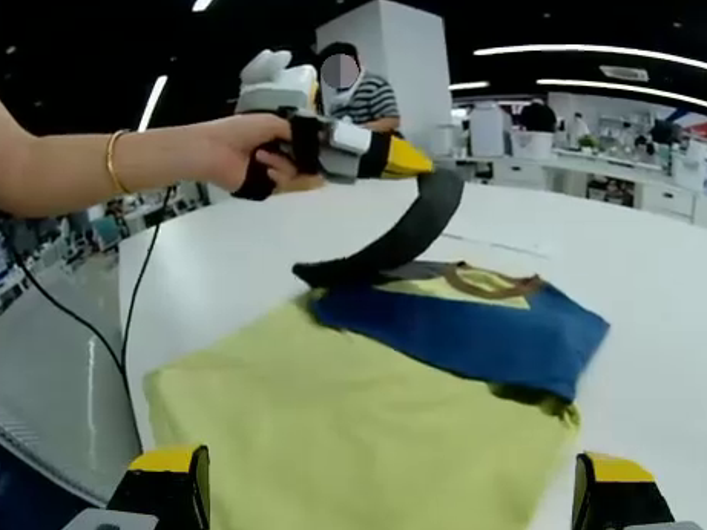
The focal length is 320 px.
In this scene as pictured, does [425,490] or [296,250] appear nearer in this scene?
[425,490]

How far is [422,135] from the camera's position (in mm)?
2783

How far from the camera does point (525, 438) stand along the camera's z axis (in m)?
0.174

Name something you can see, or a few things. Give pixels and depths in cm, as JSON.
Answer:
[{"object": "blue garment", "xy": [493, 330], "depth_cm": 28.8}, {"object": "yellow-green template sheet", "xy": [339, 460], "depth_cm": 18.9}]

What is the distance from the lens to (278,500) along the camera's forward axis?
163 millimetres

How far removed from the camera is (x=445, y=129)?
260.1 centimetres

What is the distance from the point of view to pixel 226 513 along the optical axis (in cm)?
15.2

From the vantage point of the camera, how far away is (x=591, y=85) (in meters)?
4.131

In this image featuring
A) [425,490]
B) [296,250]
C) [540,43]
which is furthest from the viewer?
[540,43]

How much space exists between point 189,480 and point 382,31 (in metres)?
3.352

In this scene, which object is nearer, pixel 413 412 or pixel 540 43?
pixel 413 412

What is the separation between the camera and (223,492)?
16.9 centimetres

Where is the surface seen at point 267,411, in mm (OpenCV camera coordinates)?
(-73, 118, 241)

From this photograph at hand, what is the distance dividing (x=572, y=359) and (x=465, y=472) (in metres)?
0.139

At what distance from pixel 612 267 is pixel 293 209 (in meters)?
0.959

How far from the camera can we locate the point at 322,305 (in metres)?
0.384

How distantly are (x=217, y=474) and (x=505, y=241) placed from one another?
545mm

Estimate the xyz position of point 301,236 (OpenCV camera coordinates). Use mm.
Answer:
(-120, -66, 742)
